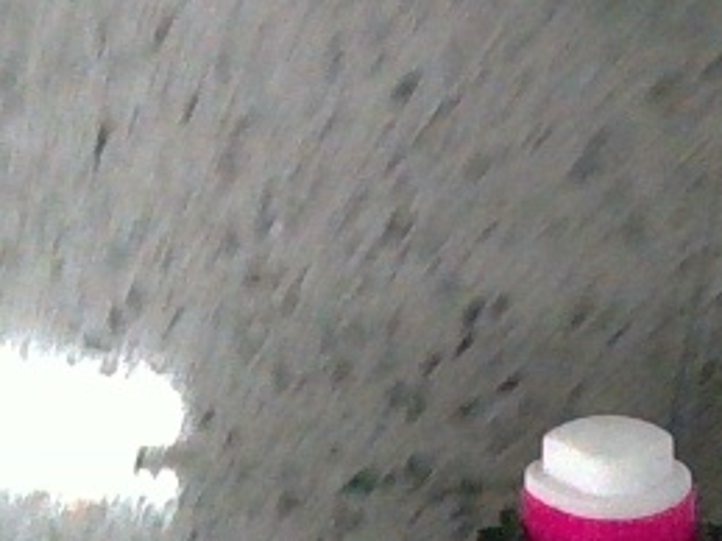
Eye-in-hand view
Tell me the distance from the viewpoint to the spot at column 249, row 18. 0.114 metres
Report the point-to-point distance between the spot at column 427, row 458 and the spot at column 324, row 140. 0.035 metres
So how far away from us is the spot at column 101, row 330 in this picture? 0.115 metres
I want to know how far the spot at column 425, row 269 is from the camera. 0.116 metres
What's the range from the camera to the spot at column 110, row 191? 0.114 metres
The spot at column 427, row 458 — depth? 0.117 metres
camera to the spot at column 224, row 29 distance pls 0.114 metres
